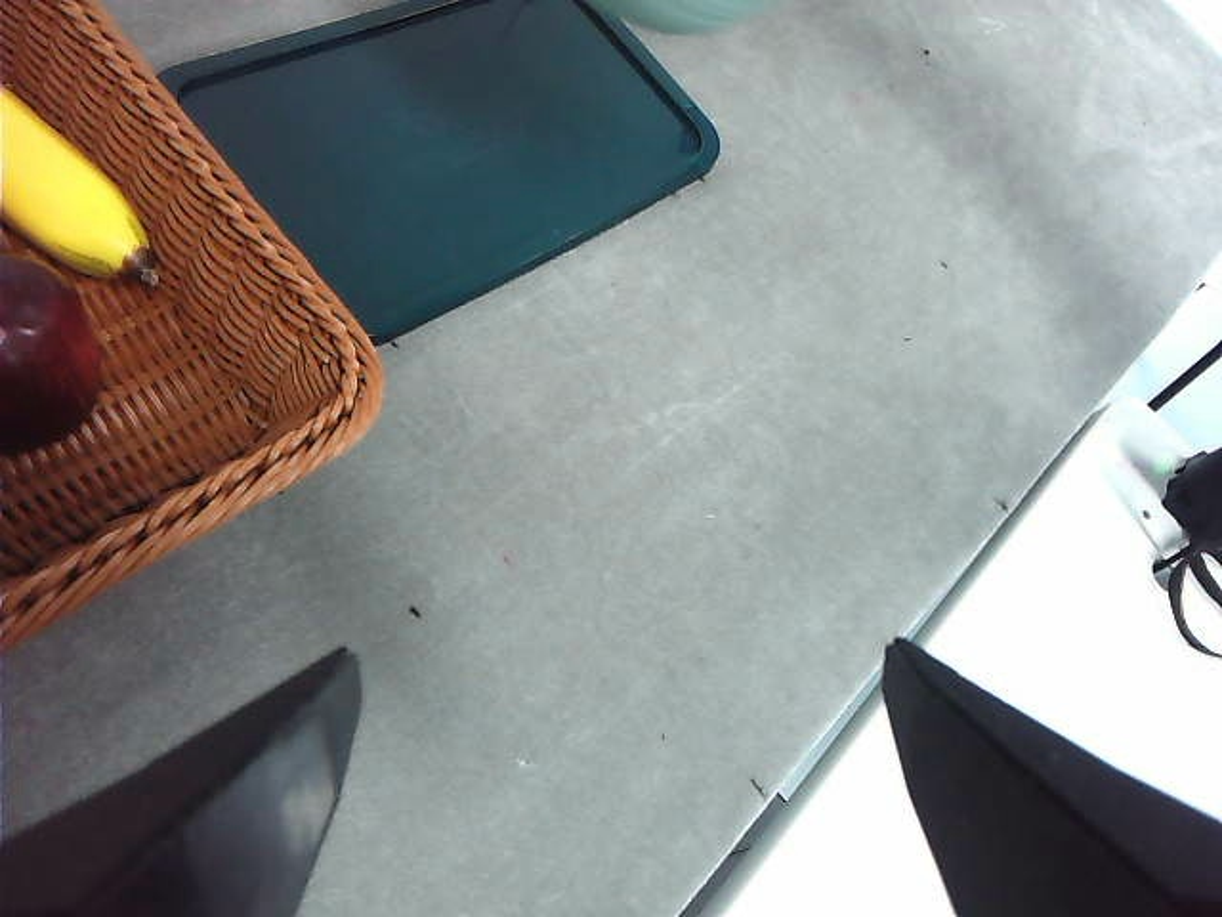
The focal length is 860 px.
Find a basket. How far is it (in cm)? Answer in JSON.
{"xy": [191, 419], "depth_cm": 33.5}
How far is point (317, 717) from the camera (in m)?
0.107
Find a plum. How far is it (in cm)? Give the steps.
Position in the image: (39, 354)
Opposite edges: (52, 272), (52, 442)
Span in the image = 442 − 272 = 170 px
True span ≈ 5.7 cm
Depth = focal length × true span ÷ span in the image = 860 × 5.7 ÷ 170 = 28.8 cm
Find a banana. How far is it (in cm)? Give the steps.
Position in the image: (67, 190)
Opposite edges: (31, 239), (95, 165)
Span in the image = √((95 − 31)² + (239 − 165)²) = 98 px
True span ≈ 3.5 cm
Depth = focal length × true span ÷ span in the image = 860 × 3.5 ÷ 98 = 30.7 cm
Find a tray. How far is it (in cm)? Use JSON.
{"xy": [442, 153], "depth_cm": 43.8}
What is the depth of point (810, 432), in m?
0.451
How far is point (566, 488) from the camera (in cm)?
38.9
